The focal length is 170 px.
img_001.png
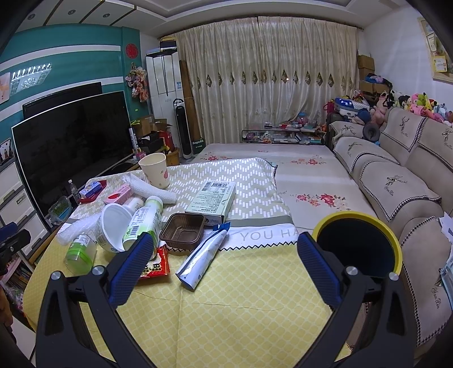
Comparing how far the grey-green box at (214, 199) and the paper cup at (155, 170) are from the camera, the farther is the paper cup.
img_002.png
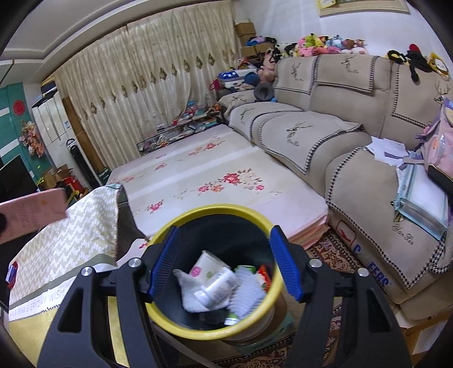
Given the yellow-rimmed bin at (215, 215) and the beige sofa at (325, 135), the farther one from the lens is the beige sofa.
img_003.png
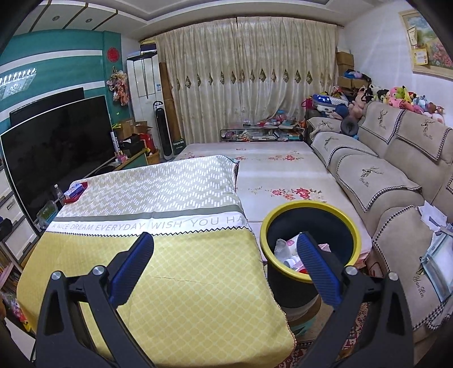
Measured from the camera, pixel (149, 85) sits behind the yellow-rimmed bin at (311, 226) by 173 cm.
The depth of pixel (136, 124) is 215 cm.
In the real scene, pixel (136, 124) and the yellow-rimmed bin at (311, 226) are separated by 250 cm, point to point.
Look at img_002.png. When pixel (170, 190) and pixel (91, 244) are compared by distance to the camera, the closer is pixel (91, 244).
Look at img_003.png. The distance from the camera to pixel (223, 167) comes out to 51 cm.
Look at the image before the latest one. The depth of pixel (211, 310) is 27 cm.
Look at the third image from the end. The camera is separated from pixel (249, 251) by 26 cm.
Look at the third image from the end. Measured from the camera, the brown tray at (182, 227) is 30 cm away.
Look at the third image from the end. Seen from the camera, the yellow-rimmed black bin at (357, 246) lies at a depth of 34 cm.
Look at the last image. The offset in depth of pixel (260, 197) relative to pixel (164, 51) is -94 cm.
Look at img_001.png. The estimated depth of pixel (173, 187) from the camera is 46 cm.
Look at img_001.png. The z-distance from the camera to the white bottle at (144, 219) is 26 cm.
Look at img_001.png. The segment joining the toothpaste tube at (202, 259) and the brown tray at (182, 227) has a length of 9 cm.
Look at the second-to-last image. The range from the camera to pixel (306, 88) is 129 cm.
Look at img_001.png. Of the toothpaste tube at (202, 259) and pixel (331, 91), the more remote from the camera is pixel (331, 91).
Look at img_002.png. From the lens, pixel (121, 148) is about 241 cm away.
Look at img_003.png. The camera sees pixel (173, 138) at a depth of 272 cm.
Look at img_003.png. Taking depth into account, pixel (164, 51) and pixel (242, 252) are 327 cm apart.
